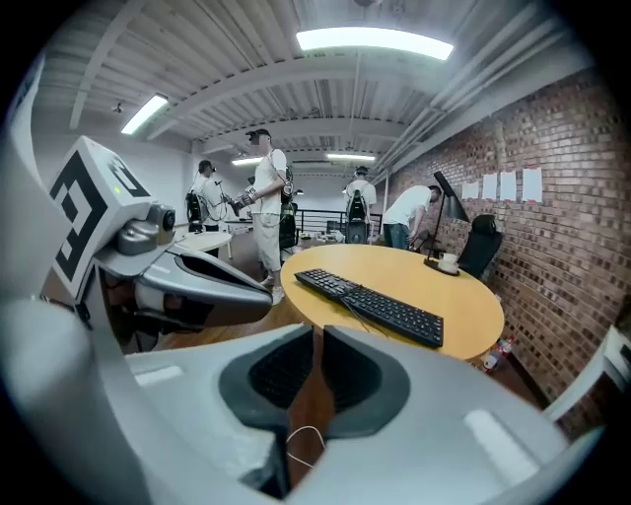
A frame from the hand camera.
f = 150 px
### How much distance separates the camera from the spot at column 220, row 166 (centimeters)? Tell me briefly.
Along the camera's viewing axis, the spot at column 220, row 166 is 381.8 centimeters out.

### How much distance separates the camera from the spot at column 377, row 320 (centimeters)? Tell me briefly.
Along the camera's viewing axis, the spot at column 377, row 320 is 30.5 centimeters out.

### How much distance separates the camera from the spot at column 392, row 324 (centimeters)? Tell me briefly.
Along the camera's viewing axis, the spot at column 392, row 324 is 27.8 centimeters out.

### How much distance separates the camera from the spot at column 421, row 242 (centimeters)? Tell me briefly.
Along the camera's viewing axis, the spot at column 421, row 242 is 235.0 centimeters out.

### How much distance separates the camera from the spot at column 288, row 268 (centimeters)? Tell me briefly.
Along the camera's viewing axis, the spot at column 288, row 268 is 61.5 centimeters out.

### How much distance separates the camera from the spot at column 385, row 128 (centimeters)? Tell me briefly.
Along the camera's viewing axis, the spot at column 385, row 128 is 236.0 centimeters out.

